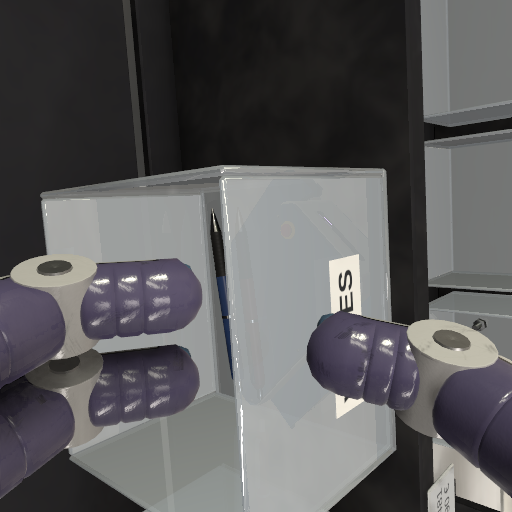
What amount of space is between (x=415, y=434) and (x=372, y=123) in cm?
18.4

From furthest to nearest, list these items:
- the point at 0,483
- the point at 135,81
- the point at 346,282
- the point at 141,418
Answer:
the point at 135,81
the point at 346,282
the point at 141,418
the point at 0,483

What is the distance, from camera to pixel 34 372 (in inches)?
4.01

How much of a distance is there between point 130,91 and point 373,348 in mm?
322

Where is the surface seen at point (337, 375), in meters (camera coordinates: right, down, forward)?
(0.017, 0.025, 0.102)

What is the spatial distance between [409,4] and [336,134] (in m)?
0.078

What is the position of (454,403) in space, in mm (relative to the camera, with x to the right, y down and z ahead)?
(37, 28, 91)

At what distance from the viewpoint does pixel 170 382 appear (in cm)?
10.7

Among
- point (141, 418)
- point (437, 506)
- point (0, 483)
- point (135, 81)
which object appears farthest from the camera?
point (135, 81)

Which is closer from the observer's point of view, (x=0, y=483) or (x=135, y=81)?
(x=0, y=483)

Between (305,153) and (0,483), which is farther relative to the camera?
(305,153)

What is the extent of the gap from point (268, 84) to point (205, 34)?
7.6 centimetres

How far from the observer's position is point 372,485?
0.308 metres

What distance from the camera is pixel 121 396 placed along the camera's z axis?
0.104 m

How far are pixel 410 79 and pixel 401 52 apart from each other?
0.61 inches

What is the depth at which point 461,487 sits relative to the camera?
95.9 centimetres

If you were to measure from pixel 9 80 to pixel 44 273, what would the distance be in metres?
0.260

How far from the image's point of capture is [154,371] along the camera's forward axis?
0.353 feet

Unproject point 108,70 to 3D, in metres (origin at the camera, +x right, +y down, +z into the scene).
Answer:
(-0.107, -0.134, 0.348)

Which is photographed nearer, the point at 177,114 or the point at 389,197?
the point at 389,197

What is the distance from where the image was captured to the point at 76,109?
1.086ft

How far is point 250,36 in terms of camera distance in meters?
0.331

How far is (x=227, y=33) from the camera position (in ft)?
1.133
